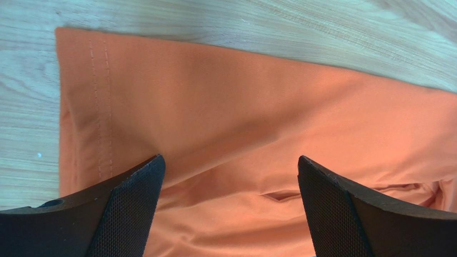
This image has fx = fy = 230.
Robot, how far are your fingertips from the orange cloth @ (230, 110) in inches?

1.3 inches

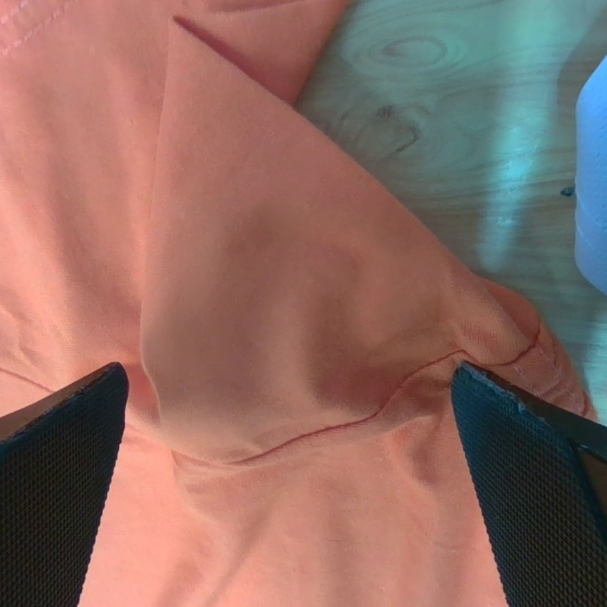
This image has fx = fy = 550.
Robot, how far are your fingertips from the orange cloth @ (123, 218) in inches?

2.5 inches

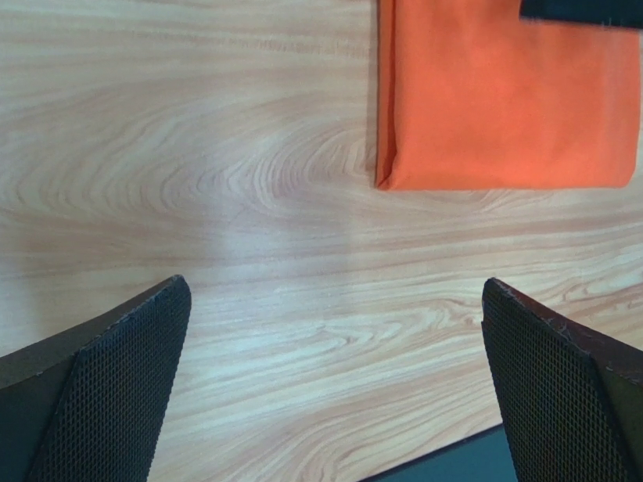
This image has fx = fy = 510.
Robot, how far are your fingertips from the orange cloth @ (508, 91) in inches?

8.0 inches

